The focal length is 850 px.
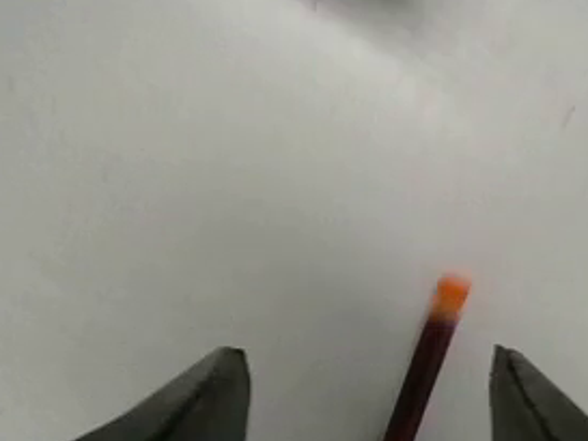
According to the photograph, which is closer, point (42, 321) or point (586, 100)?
point (586, 100)

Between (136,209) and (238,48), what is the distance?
0.183 ft

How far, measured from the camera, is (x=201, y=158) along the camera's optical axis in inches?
9.99

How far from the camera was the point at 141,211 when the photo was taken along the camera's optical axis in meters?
0.257

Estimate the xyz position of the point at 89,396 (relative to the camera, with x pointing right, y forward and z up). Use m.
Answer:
(-0.062, 0.266, -0.054)

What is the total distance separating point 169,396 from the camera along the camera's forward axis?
120 mm

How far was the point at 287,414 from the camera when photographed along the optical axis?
0.858ft

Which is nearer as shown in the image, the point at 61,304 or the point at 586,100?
the point at 586,100

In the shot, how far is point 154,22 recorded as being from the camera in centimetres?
25.0

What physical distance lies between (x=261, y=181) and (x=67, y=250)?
0.201 ft

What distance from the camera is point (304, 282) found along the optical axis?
25.6 cm

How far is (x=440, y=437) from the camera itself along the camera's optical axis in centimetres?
25.8

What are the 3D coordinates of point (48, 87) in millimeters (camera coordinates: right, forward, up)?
(-69, 255, 38)

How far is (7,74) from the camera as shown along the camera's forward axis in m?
0.255

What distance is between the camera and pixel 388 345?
0.256 metres

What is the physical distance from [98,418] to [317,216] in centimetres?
9.3

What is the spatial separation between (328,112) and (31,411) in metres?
0.130

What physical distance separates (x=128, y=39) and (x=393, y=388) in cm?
12.9

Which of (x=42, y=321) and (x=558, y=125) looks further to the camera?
(x=42, y=321)

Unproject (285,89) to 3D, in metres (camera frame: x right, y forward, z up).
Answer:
(-0.002, 0.249, 0.038)

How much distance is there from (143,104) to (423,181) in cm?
8.4
